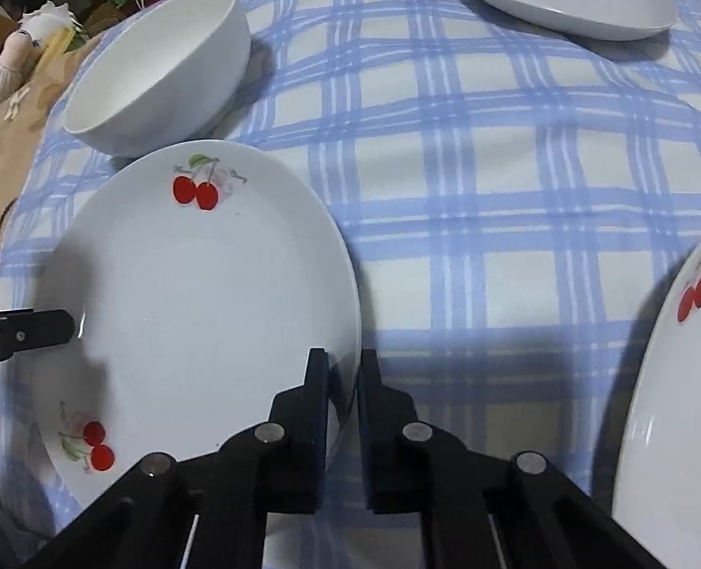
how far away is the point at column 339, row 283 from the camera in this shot 128 millimeters
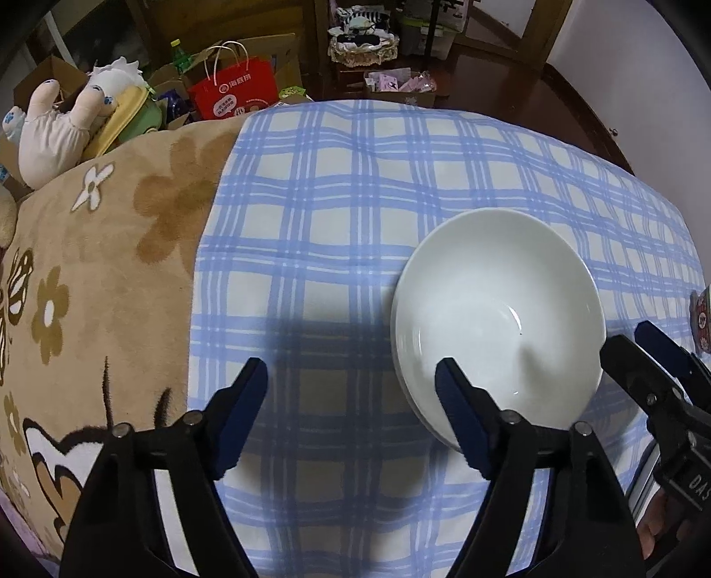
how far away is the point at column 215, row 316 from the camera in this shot 160 millimeters
